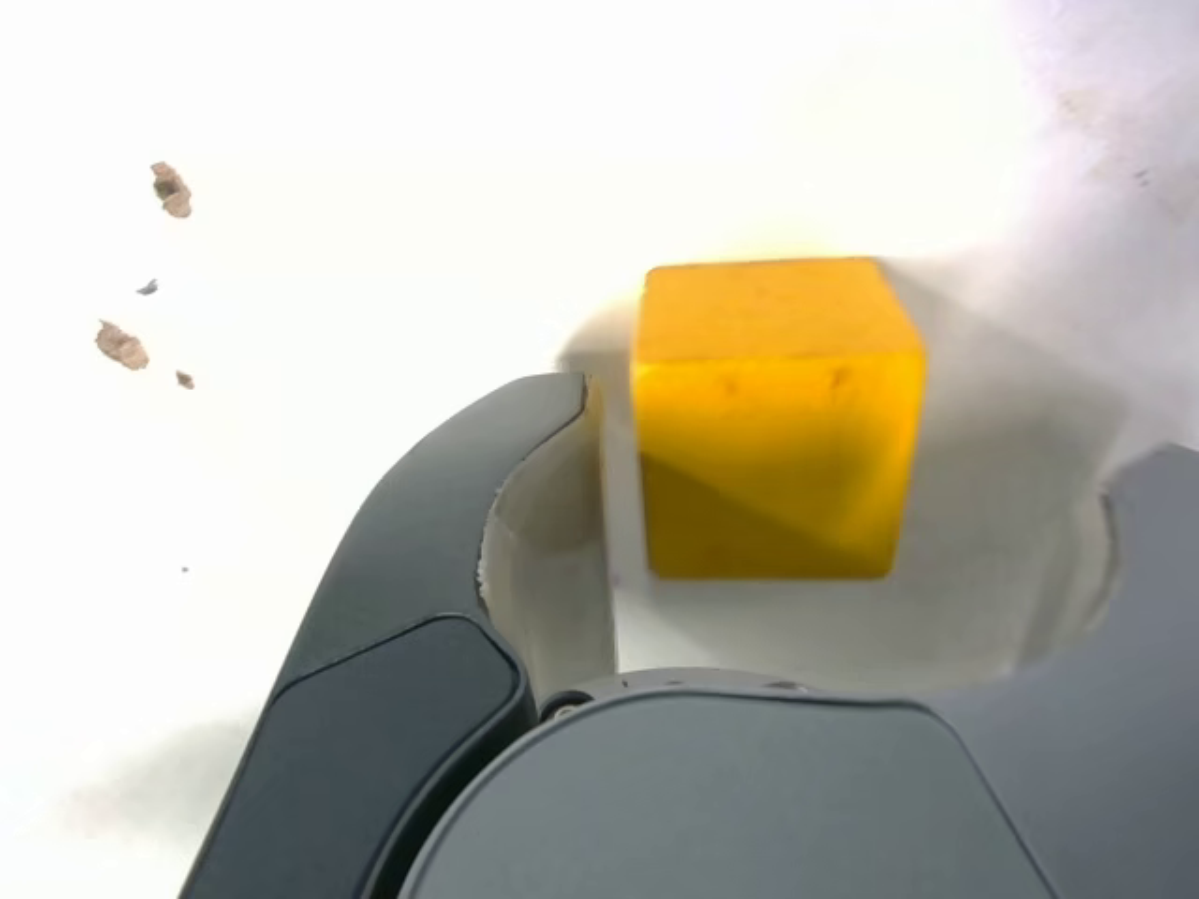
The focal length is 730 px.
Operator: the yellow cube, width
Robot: 3.9 cm
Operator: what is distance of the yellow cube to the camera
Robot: 9.9 cm
